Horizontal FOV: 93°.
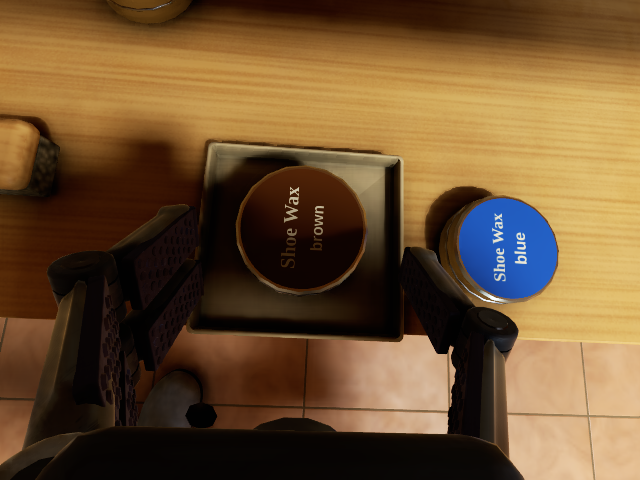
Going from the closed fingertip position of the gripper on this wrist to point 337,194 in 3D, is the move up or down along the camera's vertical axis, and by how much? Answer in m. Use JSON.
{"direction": "up", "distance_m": 0.038}

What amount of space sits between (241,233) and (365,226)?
0.219ft

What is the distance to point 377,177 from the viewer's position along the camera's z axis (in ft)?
0.74

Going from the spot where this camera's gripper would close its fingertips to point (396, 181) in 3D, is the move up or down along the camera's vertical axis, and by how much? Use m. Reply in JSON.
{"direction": "up", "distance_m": 0.054}

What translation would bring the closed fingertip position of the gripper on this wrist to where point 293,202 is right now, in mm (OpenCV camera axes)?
(-7, -33, 34)

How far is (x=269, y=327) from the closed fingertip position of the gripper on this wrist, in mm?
86

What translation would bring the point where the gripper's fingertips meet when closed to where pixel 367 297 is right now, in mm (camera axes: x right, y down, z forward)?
(40, 27, 77)

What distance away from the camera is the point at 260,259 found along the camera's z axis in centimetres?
16.0

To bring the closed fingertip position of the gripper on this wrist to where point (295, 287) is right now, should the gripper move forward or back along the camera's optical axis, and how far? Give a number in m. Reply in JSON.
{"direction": "forward", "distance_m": 0.026}

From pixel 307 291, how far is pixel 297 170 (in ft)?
0.22

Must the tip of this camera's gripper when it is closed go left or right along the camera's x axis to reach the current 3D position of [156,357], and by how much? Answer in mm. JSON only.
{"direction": "left", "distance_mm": 48}

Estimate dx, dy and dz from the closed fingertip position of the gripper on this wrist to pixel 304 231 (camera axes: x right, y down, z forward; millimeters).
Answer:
(-1, -17, 32)

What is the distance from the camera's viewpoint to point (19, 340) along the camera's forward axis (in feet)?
1.98

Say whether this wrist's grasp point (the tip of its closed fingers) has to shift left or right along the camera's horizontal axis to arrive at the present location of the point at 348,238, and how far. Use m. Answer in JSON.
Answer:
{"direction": "right", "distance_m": 0.023}

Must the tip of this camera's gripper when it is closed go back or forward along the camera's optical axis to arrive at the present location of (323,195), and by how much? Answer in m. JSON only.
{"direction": "forward", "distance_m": 0.036}

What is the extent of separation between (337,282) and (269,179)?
6.7cm

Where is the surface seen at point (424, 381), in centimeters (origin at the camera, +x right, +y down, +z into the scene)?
(21.7, 29.4, 63.6)

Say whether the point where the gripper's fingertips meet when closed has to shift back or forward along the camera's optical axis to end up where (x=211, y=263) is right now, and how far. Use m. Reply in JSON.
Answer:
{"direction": "forward", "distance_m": 0.074}

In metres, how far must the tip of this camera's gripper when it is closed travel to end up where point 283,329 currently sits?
0.08

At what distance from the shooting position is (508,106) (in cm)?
24.5
